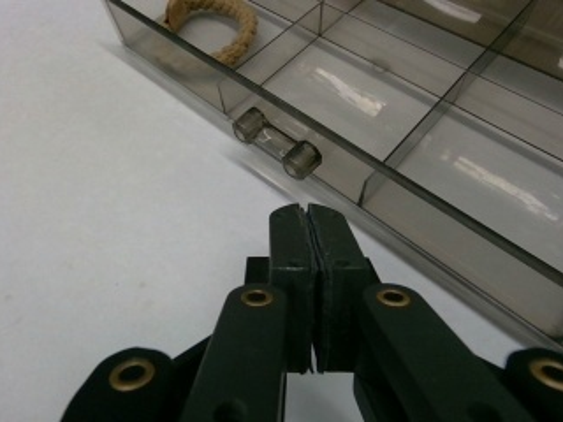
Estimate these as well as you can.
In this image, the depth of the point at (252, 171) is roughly 15.3 cm.
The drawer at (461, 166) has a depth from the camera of 15.1 cm.
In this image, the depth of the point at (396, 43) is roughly 18.7 cm.
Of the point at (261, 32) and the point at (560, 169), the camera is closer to the point at (560, 169).
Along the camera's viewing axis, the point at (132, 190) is 15.0 cm out.
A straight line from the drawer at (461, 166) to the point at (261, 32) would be 11.8 cm long.
